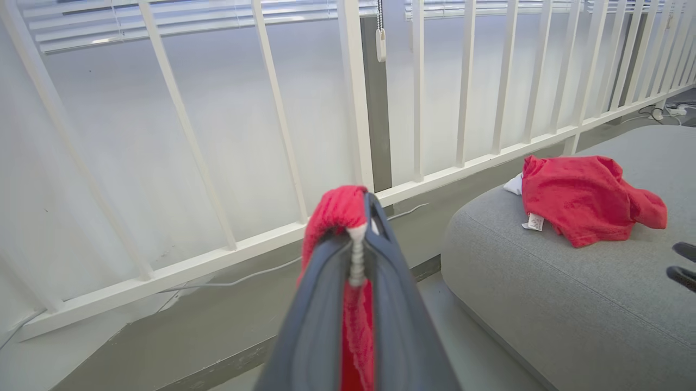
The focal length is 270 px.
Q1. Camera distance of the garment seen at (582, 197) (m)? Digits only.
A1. 0.439

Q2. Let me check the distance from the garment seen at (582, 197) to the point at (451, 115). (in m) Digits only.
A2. 0.749

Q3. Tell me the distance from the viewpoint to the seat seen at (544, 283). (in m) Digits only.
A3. 0.438

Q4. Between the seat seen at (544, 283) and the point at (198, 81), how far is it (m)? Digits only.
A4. 0.904

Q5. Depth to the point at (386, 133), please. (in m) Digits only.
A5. 0.977

